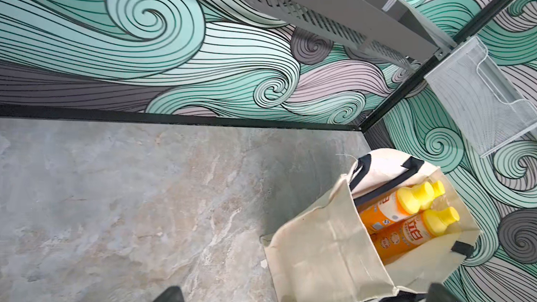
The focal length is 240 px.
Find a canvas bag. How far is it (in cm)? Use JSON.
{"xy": [329, 273], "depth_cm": 34.7}
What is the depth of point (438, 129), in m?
0.811
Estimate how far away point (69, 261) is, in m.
0.323
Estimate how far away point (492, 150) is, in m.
0.637
